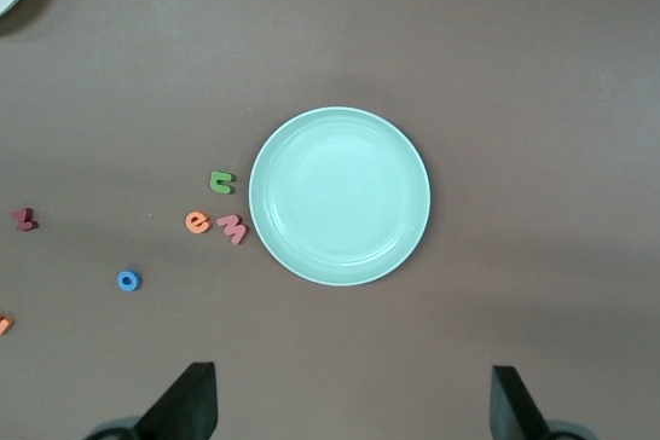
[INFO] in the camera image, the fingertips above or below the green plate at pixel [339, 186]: below
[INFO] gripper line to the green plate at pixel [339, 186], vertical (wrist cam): up by 1.5in
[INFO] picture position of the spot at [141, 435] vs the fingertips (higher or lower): lower
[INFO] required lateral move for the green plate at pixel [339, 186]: left
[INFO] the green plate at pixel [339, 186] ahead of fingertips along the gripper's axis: 14.6in
